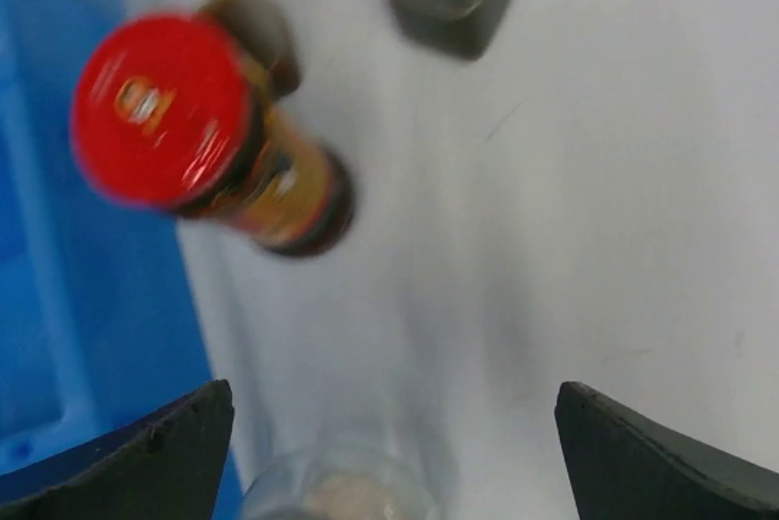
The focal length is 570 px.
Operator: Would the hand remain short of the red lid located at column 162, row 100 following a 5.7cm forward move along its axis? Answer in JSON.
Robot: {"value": true}
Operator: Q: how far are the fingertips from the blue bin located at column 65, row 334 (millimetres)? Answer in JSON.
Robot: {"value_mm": 143}
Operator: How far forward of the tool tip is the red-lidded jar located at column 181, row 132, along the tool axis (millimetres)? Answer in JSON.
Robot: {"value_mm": 80}
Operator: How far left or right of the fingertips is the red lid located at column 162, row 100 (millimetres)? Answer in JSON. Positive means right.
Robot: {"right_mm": -75}
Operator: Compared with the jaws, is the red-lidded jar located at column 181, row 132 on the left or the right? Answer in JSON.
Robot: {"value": "left"}
